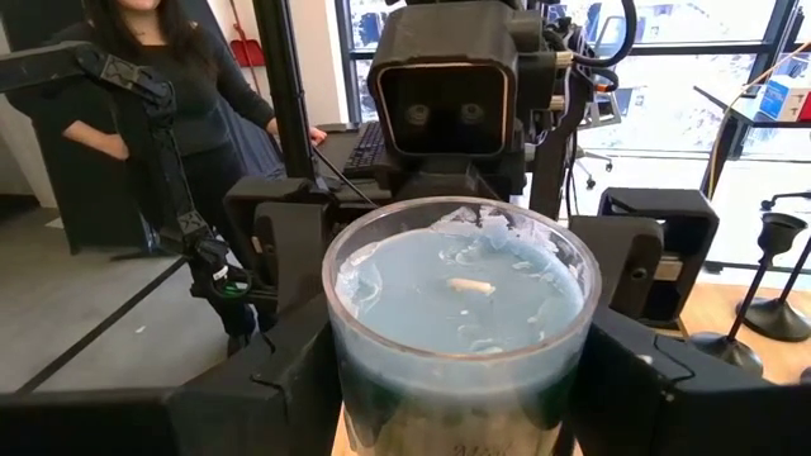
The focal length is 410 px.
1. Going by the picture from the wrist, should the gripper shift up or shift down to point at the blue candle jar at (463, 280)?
Up from the camera's view.
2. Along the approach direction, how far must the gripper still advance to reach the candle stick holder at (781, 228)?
It's 9.4 inches.
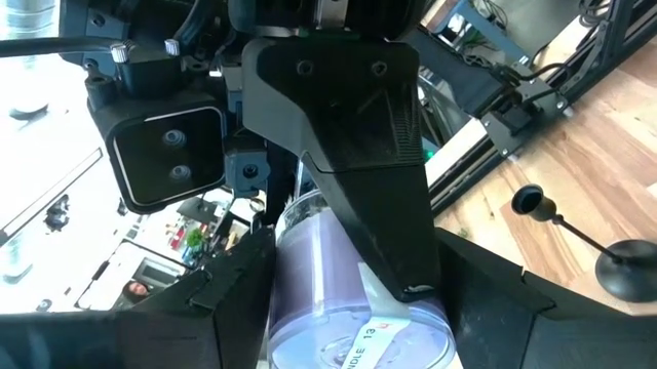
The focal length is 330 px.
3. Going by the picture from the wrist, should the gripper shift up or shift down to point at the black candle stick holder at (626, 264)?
Down from the camera's view.
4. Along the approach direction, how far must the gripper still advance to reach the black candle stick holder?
It's 8.2 inches.
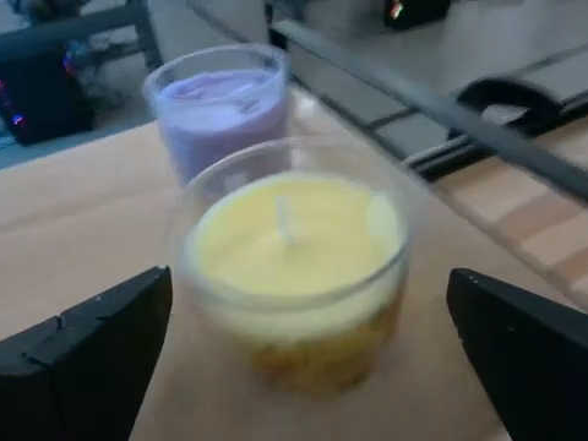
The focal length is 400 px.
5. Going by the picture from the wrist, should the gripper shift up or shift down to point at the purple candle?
Up from the camera's view.
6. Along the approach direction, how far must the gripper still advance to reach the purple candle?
It's 1.7 inches.
